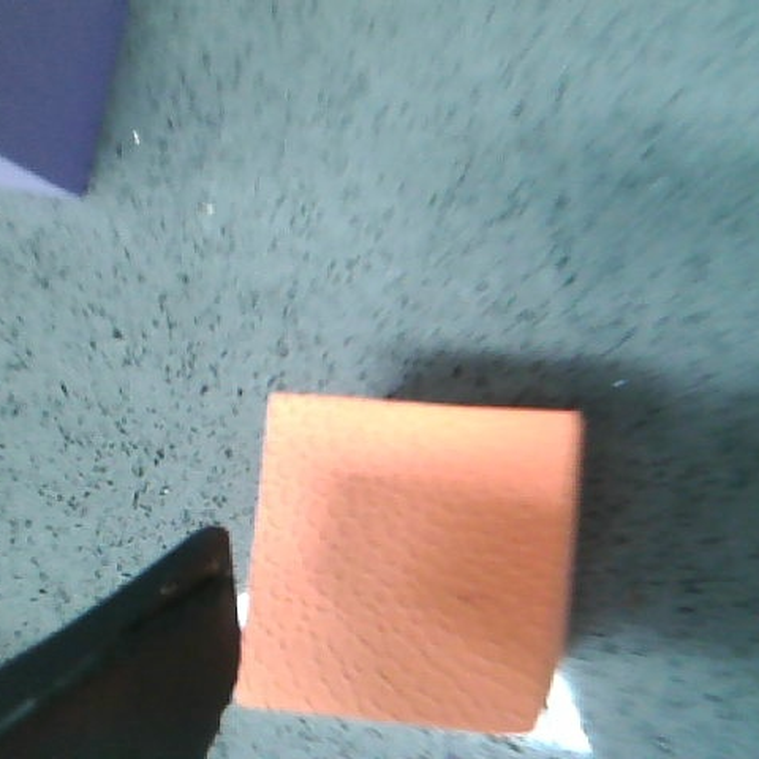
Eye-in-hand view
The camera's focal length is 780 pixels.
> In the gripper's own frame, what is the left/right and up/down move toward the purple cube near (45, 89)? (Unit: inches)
4.6 inches to the left and 2.6 inches up
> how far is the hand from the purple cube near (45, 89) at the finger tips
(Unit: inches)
6.9 inches
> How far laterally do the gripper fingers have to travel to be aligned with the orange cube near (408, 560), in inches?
0.7 inches to the left
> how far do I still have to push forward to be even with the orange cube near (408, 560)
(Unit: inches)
0.9 inches
